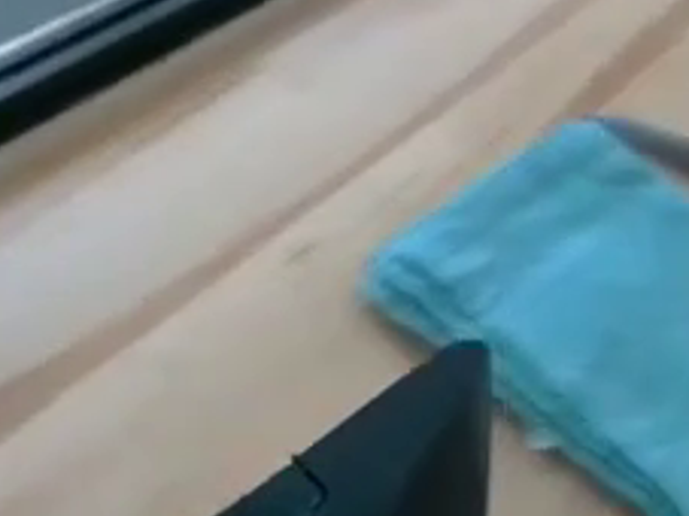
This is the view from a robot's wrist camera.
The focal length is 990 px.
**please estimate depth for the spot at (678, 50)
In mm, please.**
The estimated depth of the spot at (678, 50) from the camera is 437mm.

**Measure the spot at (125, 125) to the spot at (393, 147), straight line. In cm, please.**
distance from the spot at (125, 125) to the spot at (393, 147) is roughly 9.8cm

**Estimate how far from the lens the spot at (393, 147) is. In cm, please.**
From where the picture was taken, the spot at (393, 147) is about 38.7cm away.

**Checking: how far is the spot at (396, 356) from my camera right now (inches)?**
The spot at (396, 356) is at a depth of 12.9in.

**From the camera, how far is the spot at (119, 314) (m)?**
In this image, the depth of the spot at (119, 314) is roughly 0.335m.

